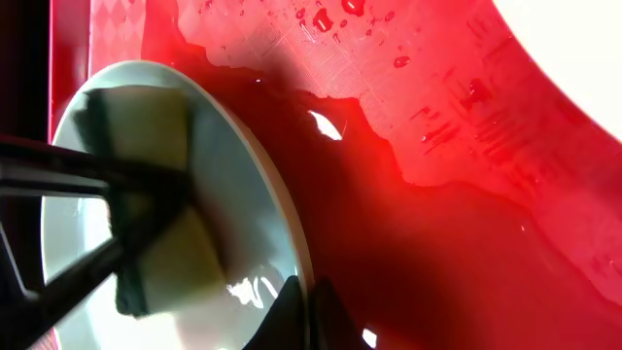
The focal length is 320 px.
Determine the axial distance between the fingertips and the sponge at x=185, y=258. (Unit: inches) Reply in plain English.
To be level with the sponge at x=185, y=258, the gripper must still advance 0.8 inches.

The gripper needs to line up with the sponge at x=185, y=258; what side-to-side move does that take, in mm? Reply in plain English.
The left/right gap between the gripper fingers and the sponge at x=185, y=258 measures 46 millimetres to the left.

